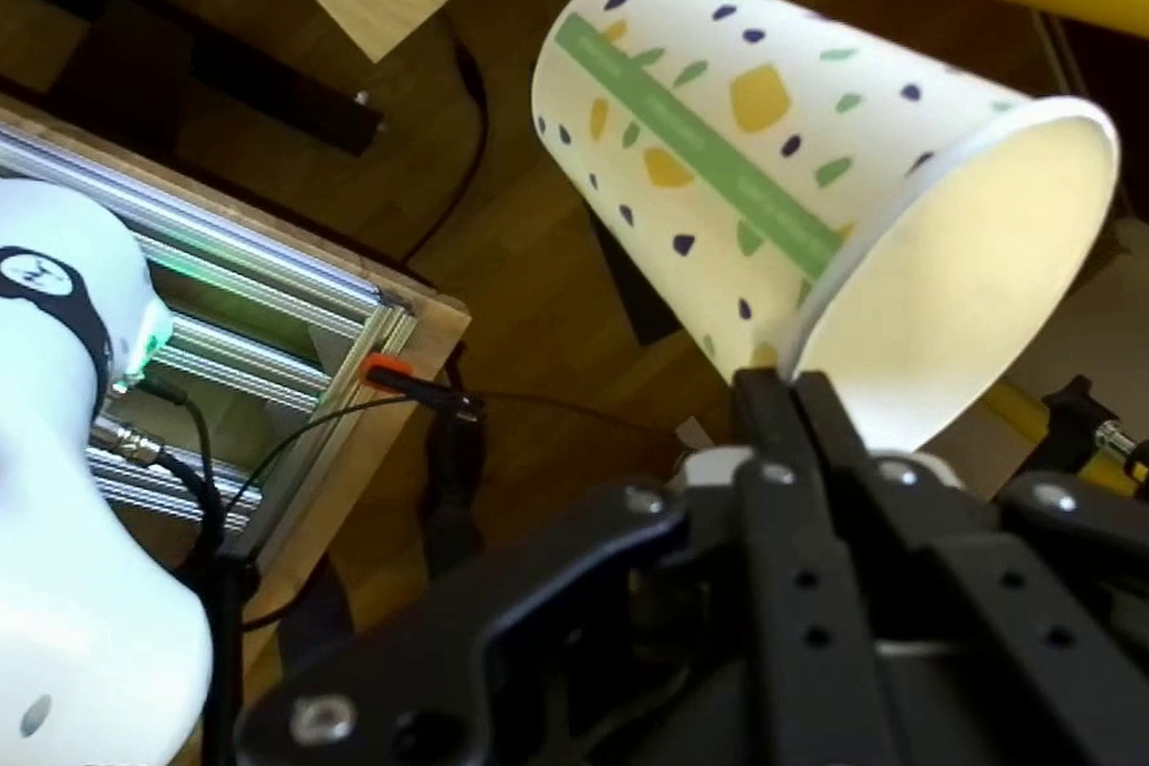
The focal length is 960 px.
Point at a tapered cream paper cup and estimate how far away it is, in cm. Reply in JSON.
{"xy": [851, 202], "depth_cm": 15.4}
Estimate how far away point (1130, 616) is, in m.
0.112
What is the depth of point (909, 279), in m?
0.214
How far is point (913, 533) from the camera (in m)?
0.111
